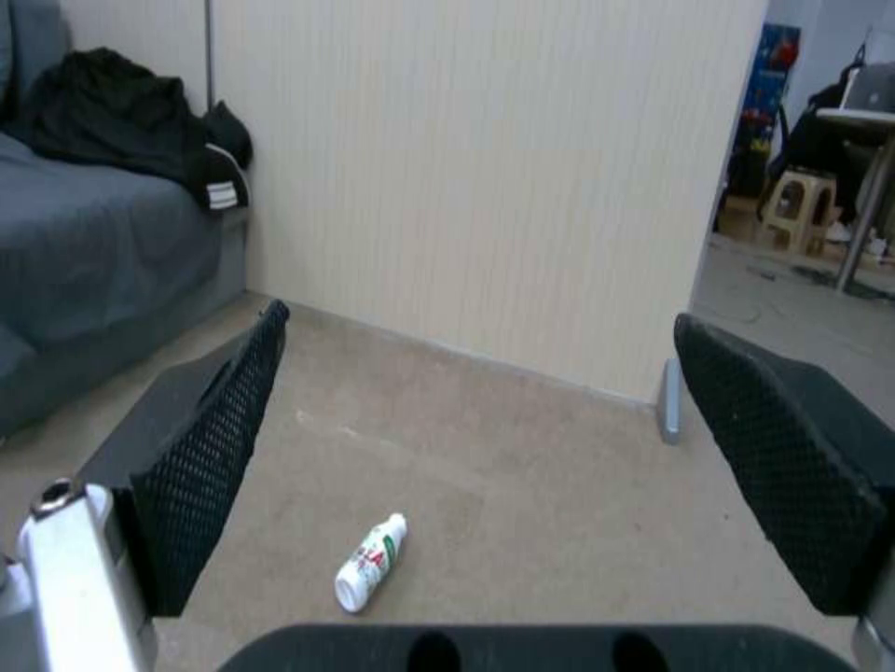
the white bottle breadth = 5 centimetres
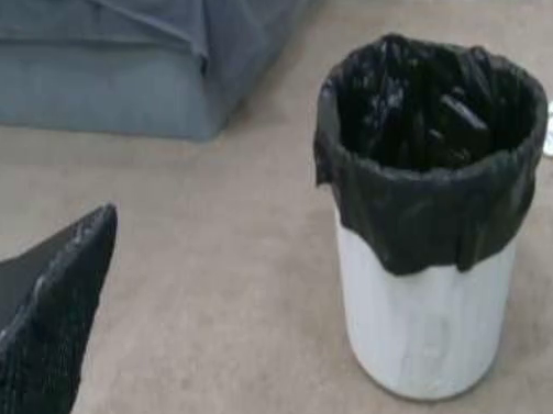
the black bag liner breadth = 22 centimetres
